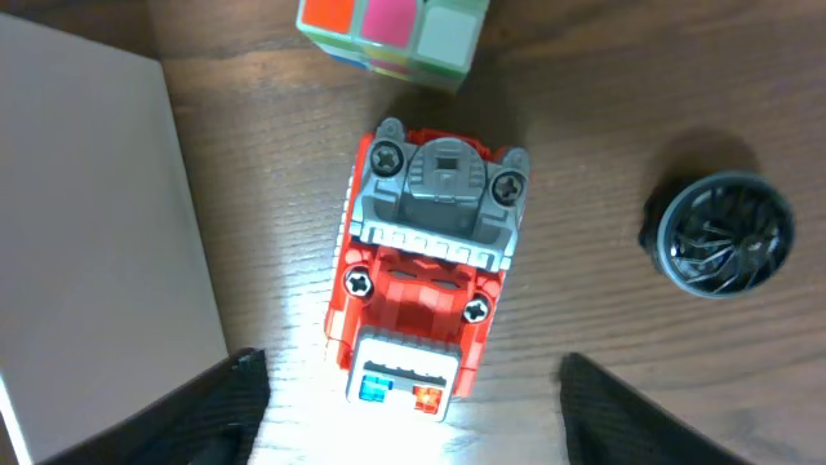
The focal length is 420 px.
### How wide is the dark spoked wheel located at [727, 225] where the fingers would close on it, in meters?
My estimate is 0.052 m.

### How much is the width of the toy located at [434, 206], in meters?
I'd estimate 0.056 m.

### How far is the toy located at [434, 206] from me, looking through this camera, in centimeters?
Roughly 13.5 cm.

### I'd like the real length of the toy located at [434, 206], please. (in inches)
3.4 in end to end.

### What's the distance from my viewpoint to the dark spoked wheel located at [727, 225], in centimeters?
Estimated at 16.5 cm.

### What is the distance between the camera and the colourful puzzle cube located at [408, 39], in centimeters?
Roughly 12.7 cm from the viewpoint.

